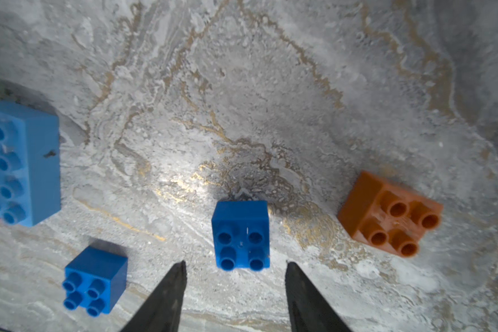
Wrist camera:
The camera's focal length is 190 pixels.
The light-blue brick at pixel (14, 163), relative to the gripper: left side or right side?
left
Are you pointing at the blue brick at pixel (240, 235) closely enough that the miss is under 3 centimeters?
yes
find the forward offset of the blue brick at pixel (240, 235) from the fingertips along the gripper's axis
1.2 centimeters
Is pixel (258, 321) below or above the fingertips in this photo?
below
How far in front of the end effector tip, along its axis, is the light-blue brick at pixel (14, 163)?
3.0 centimeters
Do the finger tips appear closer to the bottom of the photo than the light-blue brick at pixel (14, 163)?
yes
